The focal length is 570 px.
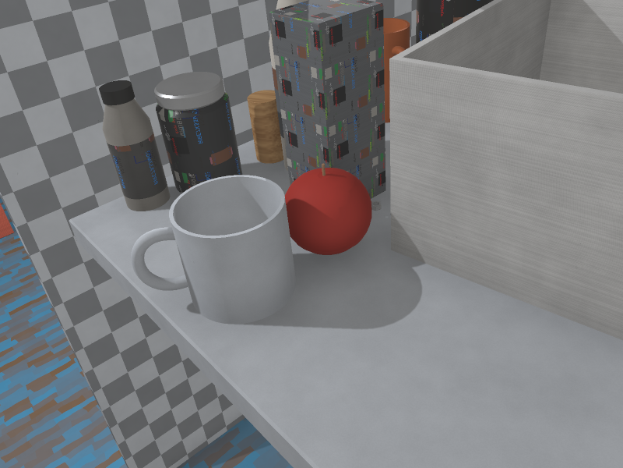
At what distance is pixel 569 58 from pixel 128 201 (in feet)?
1.61

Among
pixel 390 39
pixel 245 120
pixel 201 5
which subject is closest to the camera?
pixel 390 39

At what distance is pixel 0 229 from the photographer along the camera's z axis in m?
2.27

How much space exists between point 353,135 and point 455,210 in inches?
5.18

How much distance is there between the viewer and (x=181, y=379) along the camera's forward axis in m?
1.28

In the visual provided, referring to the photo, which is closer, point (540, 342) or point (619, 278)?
point (619, 278)

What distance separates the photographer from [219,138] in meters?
0.57

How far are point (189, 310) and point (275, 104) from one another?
0.26m

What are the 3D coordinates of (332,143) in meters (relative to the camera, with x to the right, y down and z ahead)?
(0.019, -0.080, 0.508)

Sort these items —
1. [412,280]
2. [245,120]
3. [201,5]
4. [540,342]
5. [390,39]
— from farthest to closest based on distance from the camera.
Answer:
1. [245,120]
2. [201,5]
3. [390,39]
4. [412,280]
5. [540,342]

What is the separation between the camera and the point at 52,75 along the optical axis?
847 mm

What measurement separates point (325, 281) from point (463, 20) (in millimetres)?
240

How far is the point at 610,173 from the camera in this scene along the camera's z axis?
346mm

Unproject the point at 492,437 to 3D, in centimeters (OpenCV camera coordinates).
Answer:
(10.9, 12.3, 34.5)

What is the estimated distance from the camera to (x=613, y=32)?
0.57m

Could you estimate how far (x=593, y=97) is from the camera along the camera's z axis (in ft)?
1.08

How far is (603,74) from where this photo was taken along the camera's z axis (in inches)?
23.57

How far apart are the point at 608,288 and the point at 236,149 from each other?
0.37 metres

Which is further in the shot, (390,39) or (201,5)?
(201,5)

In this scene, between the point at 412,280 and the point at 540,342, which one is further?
the point at 412,280

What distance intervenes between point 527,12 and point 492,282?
11.17 inches

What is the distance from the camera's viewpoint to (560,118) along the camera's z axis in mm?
349

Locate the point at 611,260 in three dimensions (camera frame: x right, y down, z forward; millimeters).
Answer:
(196, 18, 374)
